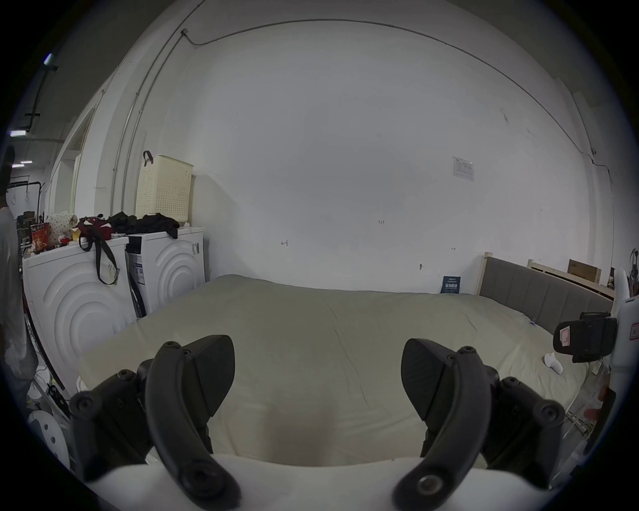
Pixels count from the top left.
pixel (x=289, y=265) range from camera ... 130 centimeters
Euclidean distance pixel (x=411, y=309) to pixel (x=234, y=242) ... 125 centimeters
depth gap pixel (x=253, y=98) vs pixel (x=411, y=309) ... 20 centimeters
depth at pixel (x=359, y=228) ... 123 centimeters
distance pixel (x=289, y=265) to pixel (x=253, y=98) ... 140 centimeters
